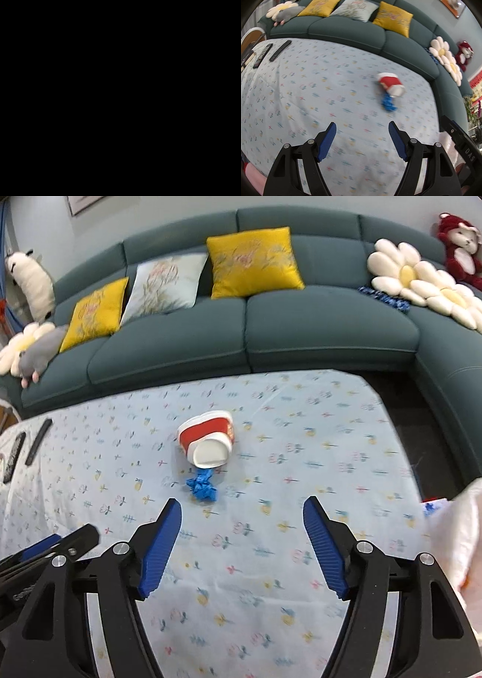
Q: Please report the distance between the lens and the crumpled blue wrapper at 387,104.
Options: 265 mm | 390 mm
A: 265 mm
Q: Please report the distance between the lens and point 355,40.
Options: 301 mm | 66 mm | 642 mm | 141 mm
A: 642 mm
Q: Please report the distance between the lens and point 424,59.
Options: 405 mm | 231 mm | 710 mm
A: 710 mm
Q: Please report the distance between the lens and point 431,106.
Options: 342 mm | 660 mm | 1272 mm
A: 342 mm
Q: Please report the distance between the lens and point 405,150.
Options: 66 mm | 44 mm | 98 mm
A: 66 mm
Q: Please report the distance between the lens and point 351,105.
Options: 249 mm | 122 mm
A: 249 mm
Q: From the camera, how far is point 432,65?
Options: 517 mm | 725 mm
A: 725 mm
